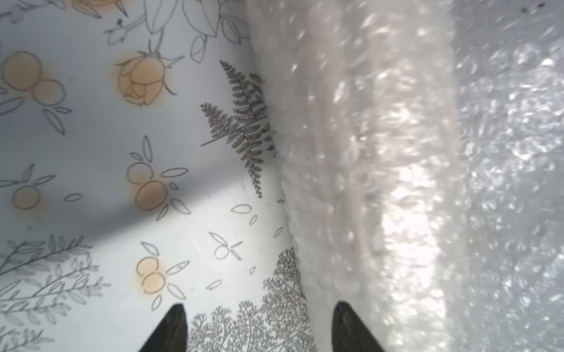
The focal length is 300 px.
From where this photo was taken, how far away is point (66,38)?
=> I'd say 0.097 m.
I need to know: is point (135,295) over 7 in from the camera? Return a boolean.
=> false
